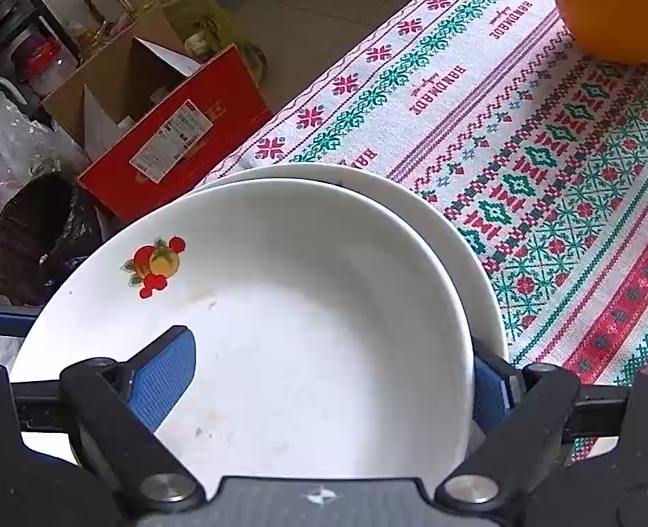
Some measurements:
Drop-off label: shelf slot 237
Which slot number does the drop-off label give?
Slot 237
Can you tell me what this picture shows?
Two white dishes are stacked between your gripper's jaws, the top one with a fruit design, beside a patterned cloth and an open red box.
Which has the larger depth value, the surface at <400, 83> or the surface at <231, 447>?
The surface at <400, 83>
Looking at this photo, is the red box near <172, 139> farther from the camera than the top plate near <304, 332>? Return a boolean.
True
Estimate the camera's range to the surface at <563, 236>.
19.2 cm
i need the depth for the surface at <253, 209>
17.4 cm
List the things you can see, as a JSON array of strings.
["two stacked white dishes", "patterned cloth", "open red cardboard box", "black plastic bag", "clear plastic bag", "orange object", "black gripper jaws with blue pads"]
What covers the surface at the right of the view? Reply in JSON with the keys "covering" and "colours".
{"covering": "patterned cloth", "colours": ["white", "red", "green"]}
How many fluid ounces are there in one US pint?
There are 16 US fluid ounces in one US pint.
